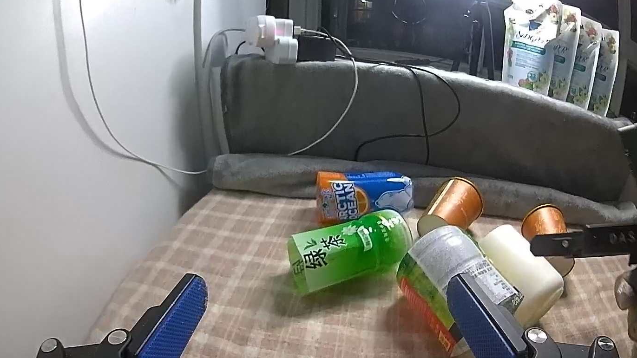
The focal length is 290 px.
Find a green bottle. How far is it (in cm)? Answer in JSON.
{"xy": [331, 256], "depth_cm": 25.4}
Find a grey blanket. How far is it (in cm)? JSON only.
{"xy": [264, 174], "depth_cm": 42.7}
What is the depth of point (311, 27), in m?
1.03
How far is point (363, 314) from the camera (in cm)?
25.7
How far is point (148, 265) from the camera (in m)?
0.29
